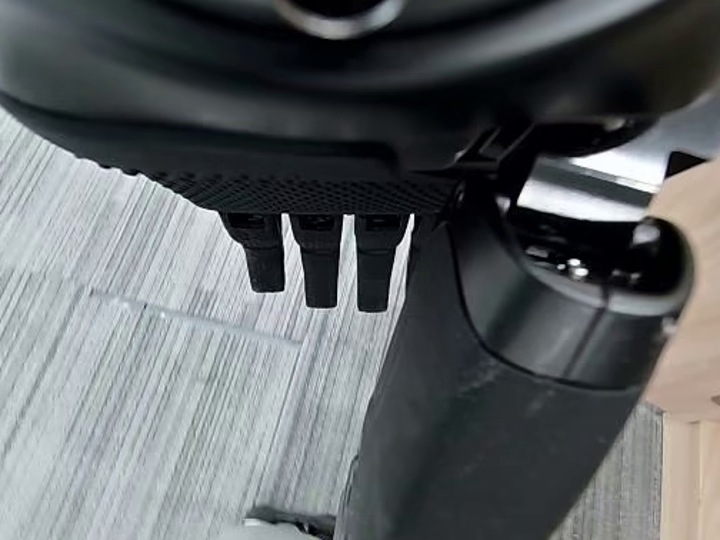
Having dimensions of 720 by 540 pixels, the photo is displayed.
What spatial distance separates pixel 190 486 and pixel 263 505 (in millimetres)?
89

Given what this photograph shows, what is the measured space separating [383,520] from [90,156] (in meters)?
0.07

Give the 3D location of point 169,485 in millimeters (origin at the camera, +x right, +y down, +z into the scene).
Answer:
(-224, 253, 498)

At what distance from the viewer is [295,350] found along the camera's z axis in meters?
0.56

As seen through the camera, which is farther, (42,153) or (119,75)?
(42,153)

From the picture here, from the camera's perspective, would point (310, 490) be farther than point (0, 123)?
No

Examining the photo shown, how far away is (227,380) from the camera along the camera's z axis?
0.55m

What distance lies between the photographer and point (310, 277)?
0.17 meters

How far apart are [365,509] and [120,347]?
1.855 ft

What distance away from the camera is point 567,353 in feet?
0.18

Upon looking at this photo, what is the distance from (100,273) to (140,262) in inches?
2.06

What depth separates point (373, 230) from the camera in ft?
0.43

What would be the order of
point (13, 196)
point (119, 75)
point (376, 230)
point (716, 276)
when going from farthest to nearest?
point (13, 196)
point (716, 276)
point (376, 230)
point (119, 75)

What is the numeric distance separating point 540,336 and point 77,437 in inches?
24.07

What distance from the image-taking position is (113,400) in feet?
1.73

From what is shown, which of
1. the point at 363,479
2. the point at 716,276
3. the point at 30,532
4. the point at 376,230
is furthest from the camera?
the point at 30,532

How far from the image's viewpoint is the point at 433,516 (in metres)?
0.07

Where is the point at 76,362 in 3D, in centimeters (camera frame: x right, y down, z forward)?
(-35.6, 11.6, 54.0)

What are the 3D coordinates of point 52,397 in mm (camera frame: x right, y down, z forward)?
(-376, 157, 523)

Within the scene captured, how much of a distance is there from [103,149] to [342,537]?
0.284 ft

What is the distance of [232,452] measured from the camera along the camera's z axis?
515mm

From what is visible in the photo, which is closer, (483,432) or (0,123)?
(483,432)

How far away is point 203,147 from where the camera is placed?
59mm
